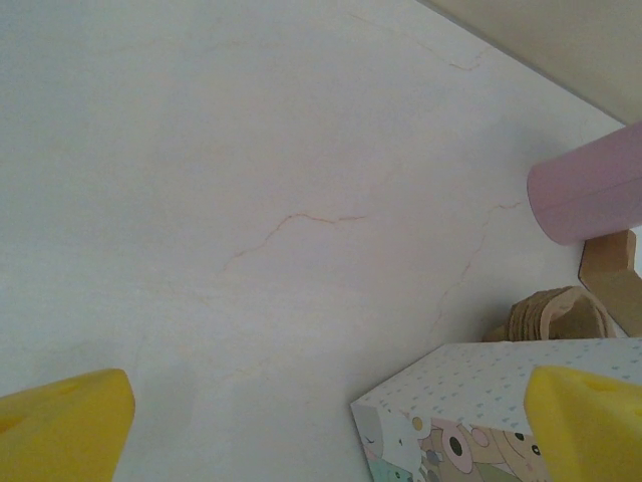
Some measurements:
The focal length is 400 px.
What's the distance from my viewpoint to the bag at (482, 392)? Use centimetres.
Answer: about 20.4 cm
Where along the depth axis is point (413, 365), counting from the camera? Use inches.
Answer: about 11.6 in
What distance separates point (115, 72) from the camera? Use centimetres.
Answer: about 25.3 cm
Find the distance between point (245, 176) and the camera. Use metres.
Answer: about 0.282 m
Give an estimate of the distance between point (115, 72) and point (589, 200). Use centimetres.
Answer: about 44.5 cm
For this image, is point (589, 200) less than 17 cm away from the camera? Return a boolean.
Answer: false
